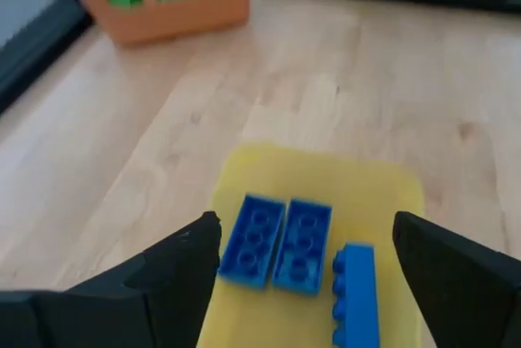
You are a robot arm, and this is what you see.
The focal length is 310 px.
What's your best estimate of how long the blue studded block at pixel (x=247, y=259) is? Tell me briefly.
6.3 centimetres or so.
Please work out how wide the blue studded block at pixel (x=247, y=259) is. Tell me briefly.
3.0 centimetres
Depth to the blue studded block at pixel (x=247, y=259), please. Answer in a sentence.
Its depth is about 21.4 centimetres.
